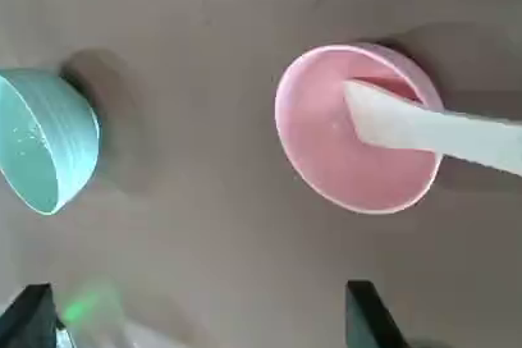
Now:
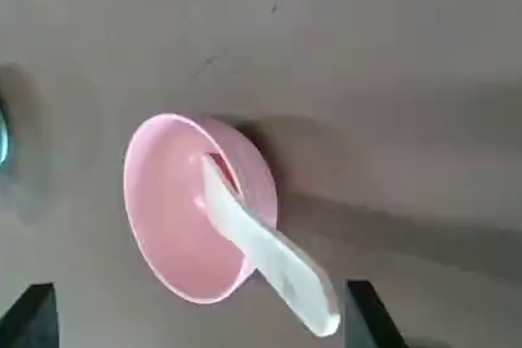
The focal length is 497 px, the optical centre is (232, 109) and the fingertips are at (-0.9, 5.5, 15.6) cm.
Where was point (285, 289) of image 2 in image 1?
out of view
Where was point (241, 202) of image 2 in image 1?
[427, 109]
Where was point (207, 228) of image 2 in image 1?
[365, 147]
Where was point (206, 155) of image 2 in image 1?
[351, 79]
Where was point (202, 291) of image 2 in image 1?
[389, 202]
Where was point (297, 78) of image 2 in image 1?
out of view
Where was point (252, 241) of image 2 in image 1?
[459, 137]
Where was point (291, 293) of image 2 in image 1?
out of view
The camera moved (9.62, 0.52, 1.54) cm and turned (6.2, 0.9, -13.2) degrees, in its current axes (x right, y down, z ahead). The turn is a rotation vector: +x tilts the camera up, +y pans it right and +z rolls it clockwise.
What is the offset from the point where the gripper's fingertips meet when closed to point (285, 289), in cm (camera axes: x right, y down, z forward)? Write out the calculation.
Match in image 1: out of view, so can't triangulate
Depth: about 20.0 cm
Right of the camera = (x - centre x) * depth / focal length = (285 - 232) * 20.0 / 497 = 2.1 cm
Down from the camera = (y - centre y) * depth / focal length = (289 - 109) * 20.0 / 497 = 7.2 cm
Offset = (right, down, depth) - fingertips = (2.1, 7.2, 20.0) - (-0.9, 5.5, 15.6) = (3.0, 1.7, 4.4) cm
Would closing now pinch that exact spot? no
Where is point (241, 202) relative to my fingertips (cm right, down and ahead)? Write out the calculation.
Match in image 1: (427, 109)
Lens distortion: small
Without the rotation = (427, 109) rotated by (-6.2, -0.9, 13.2) degrees = (409, 206)
Disparity in x = 409 - 241 = 168 px
Pixels from centre = 409 - 232 = 177 px
Depth = (focal length * move right - pixels from centre * move ahead) / disparity = (497 * 9.62 - 177 * 1.54) / 168 = (4781.14 - 272.58) / 168 = 4508.56 / 168 = 26.8 cm
Right of the camera = (x - centre x) * depth / focal length = (241 - 232) * 26.8 / 497 = 0.5 cm
Down from the camera = (y - centre y) * depth / focal length = (202 - 109) * 26.8 / 497 = 5.0 cm
Offset = (right, down, depth) - fingertips = (0.5, 5.0, 26.8) - (-0.9, 5.5, 15.6) = (1.4, -0.5, 11.2) cm
Would closing now pinch that exact spot? no
